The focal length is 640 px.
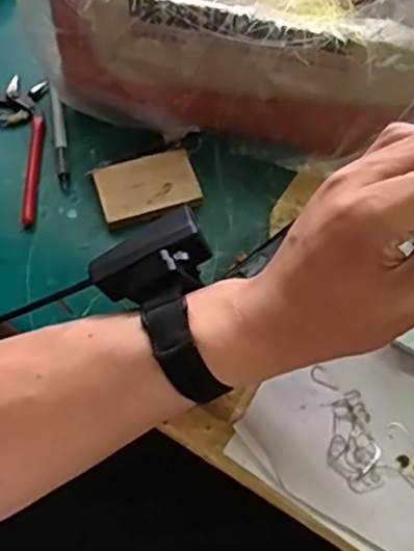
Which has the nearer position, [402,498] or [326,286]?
[326,286]

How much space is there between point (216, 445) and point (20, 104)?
30.5 cm

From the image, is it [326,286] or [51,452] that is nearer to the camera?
[326,286]

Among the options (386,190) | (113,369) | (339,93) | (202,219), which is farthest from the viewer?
(202,219)

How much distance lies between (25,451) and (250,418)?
0.135 metres

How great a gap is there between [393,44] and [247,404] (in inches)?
9.51

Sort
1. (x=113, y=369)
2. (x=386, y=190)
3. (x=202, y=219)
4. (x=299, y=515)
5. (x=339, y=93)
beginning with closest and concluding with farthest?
(x=386, y=190) → (x=113, y=369) → (x=299, y=515) → (x=339, y=93) → (x=202, y=219)

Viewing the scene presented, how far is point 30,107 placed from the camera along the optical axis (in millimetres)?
507

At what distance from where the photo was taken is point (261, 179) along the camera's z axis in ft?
1.605

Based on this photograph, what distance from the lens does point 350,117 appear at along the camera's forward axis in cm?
44.0

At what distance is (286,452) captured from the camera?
15.43 inches

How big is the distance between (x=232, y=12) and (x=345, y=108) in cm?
10.1

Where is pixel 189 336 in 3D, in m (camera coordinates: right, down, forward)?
(-0.009, 0.031, 0.335)

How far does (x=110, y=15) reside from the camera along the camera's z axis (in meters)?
0.410

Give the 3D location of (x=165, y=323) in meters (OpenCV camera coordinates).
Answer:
(-0.022, 0.025, 0.342)

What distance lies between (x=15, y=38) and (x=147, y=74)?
0.179m

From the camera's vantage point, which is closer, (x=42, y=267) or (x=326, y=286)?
(x=326, y=286)

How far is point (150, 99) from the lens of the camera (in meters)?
0.456

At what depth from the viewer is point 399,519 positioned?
38.0 centimetres

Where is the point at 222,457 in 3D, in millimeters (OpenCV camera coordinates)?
(9, 109, 397)

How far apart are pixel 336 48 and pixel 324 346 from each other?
0.194 meters

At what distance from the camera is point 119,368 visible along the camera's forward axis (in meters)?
0.344

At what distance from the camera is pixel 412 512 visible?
0.383 meters
